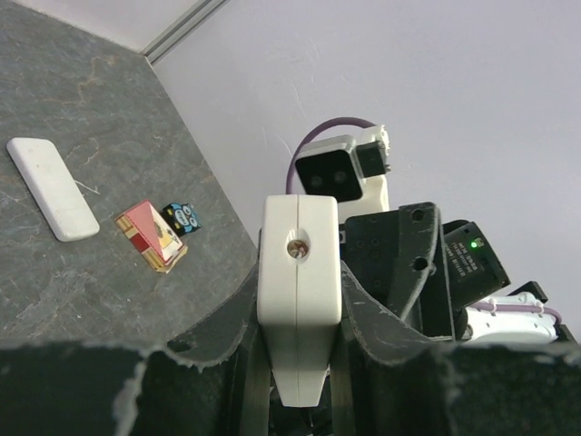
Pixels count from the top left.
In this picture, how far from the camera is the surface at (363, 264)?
Somewhere near 246 millimetres.
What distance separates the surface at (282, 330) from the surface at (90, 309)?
The distance is about 418 millimetres.
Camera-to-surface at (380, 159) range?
I'd say 262 millimetres.
